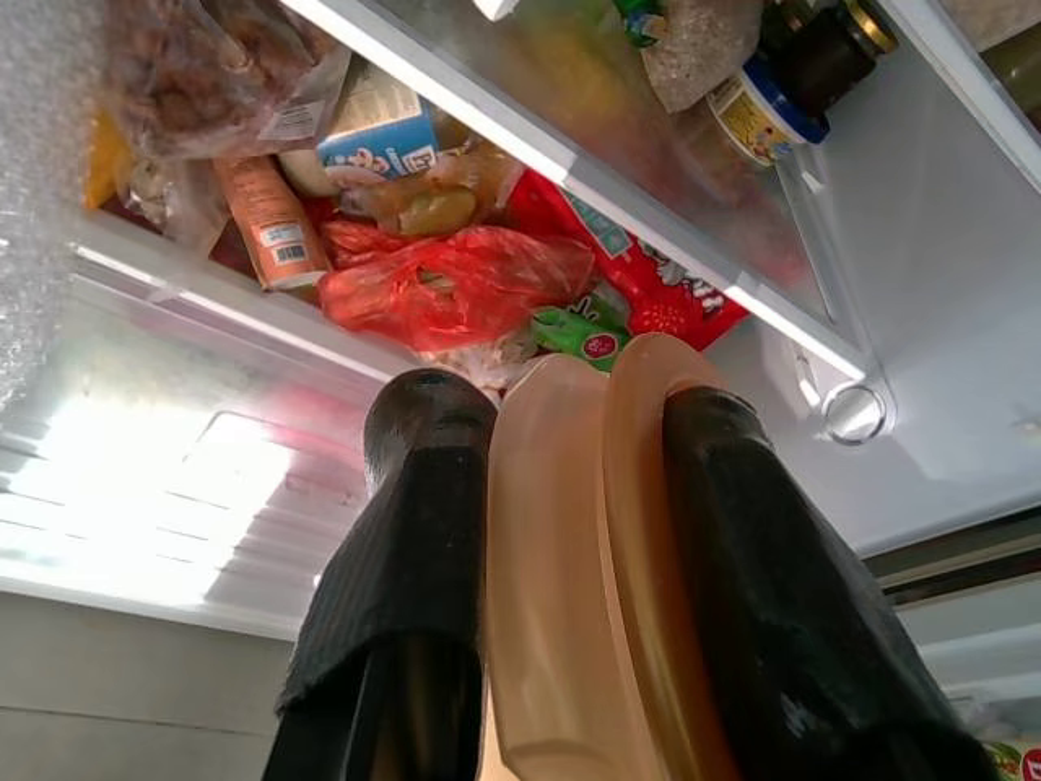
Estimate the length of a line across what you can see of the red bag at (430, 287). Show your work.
Actual size ≈ 18.3 cm
Endpoints: (319, 284), (582, 292)
Apparent size = √((582 − 319)² + (292 − 284)²) = 263 px
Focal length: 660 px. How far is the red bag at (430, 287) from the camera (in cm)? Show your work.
Depth = focal length × actual size ÷ apparent size = 660 × 18.3 ÷ 263 = 45.9 cm
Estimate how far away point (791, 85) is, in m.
0.536
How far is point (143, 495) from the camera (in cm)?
57.4
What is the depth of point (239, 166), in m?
0.394
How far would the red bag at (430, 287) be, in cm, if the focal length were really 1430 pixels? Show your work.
Depth = focal length × actual size ÷ apparent size = 1430 × 18.3 ÷ 263 = 99.5 cm
